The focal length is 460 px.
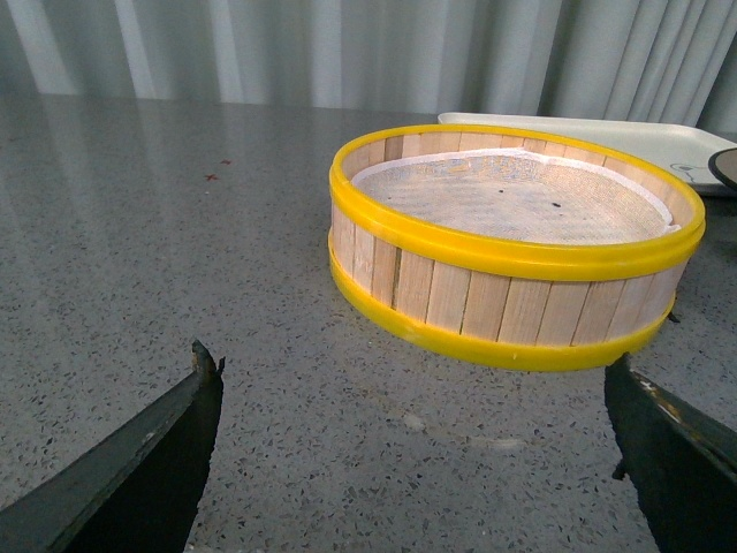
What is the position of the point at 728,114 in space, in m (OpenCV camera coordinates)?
(0.563, -0.264, 0.712)

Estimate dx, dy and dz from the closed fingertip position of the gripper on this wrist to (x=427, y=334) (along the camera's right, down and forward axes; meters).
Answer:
(0.019, 0.007, 0.127)

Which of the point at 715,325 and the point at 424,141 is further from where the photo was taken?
the point at 424,141

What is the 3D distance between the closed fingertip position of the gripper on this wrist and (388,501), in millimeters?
85

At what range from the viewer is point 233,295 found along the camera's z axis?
0.268 meters

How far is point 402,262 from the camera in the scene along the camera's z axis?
0.724ft

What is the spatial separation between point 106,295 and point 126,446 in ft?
0.729

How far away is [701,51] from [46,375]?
2.789 ft

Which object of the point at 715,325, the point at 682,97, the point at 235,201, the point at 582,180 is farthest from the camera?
the point at 682,97

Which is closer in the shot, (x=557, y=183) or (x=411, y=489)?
(x=411, y=489)

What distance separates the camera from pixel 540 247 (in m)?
0.194

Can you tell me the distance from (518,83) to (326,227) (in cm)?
50.1

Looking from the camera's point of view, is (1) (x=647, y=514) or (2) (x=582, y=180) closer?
(1) (x=647, y=514)

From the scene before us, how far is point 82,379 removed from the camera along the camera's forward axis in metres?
0.206

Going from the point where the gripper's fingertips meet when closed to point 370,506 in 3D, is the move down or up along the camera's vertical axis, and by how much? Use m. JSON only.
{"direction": "down", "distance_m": 0.060}

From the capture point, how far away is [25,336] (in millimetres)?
229

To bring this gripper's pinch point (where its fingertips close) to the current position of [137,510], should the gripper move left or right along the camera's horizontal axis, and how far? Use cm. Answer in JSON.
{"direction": "left", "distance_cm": 4.5}

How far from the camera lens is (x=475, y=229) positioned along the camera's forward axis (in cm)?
29.1

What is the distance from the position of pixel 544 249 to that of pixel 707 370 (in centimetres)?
12.1

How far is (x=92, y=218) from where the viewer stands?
349mm

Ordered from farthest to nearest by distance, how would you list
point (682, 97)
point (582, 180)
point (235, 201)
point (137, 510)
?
1. point (682, 97)
2. point (235, 201)
3. point (582, 180)
4. point (137, 510)

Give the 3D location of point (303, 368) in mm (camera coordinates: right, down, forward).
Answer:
(-31, 40, 219)

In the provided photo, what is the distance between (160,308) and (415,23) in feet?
1.976

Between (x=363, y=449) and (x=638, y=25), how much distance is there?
730mm

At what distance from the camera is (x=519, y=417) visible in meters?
0.199

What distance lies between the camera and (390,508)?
0.526 ft

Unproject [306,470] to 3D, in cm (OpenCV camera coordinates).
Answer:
(-2.3, 7.0, 17.2)
